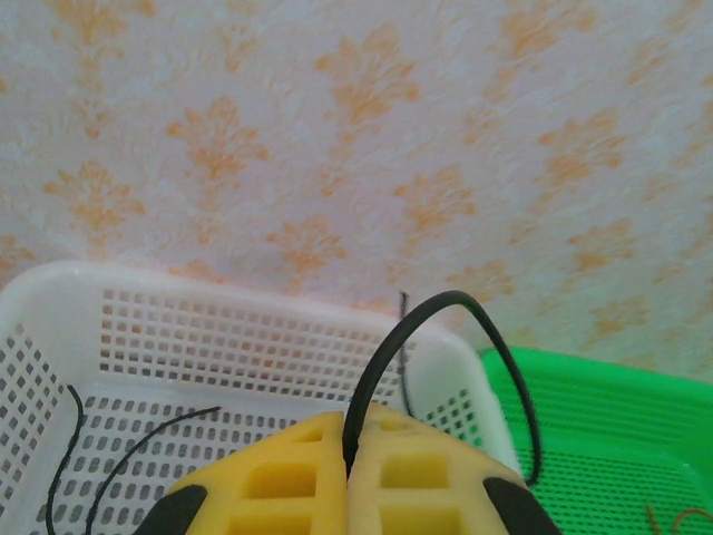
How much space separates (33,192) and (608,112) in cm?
35.8

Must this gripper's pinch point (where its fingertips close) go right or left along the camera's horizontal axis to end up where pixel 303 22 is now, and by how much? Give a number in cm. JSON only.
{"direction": "left", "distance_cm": 2.5}

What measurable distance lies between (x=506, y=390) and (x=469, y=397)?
0.260 ft

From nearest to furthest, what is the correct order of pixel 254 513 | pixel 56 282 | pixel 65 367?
pixel 254 513, pixel 56 282, pixel 65 367

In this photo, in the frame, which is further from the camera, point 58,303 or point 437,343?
point 437,343

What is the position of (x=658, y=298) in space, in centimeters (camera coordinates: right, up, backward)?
(26.4, -2.5, -37.3)

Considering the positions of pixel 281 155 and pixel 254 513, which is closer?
pixel 254 513

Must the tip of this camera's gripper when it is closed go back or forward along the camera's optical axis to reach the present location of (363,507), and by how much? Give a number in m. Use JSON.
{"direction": "back", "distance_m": 0.036}

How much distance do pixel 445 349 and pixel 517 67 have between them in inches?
8.79

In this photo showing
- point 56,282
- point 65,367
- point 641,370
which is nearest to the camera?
point 56,282

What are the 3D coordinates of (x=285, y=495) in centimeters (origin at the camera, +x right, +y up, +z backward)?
(-1.1, -3.7, -7.1)

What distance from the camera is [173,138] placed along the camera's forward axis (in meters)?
0.257

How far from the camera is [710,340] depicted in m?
0.417

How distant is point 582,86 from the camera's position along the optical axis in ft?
0.812

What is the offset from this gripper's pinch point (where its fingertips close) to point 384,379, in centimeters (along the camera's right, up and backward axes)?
(2.9, -6.5, -30.1)

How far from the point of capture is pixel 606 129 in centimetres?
26.6

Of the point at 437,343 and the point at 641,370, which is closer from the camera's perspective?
the point at 437,343

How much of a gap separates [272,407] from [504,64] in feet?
1.027

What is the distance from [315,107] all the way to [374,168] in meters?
0.053

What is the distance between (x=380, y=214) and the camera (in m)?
0.301

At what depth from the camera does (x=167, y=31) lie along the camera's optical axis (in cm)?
21.9

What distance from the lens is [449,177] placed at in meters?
0.284

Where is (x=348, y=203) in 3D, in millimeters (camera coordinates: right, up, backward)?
(-2, 44, -294)

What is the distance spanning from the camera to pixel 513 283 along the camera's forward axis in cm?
35.3

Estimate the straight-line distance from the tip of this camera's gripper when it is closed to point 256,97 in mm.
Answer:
206

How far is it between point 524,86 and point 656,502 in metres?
0.453

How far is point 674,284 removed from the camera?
0.363 metres
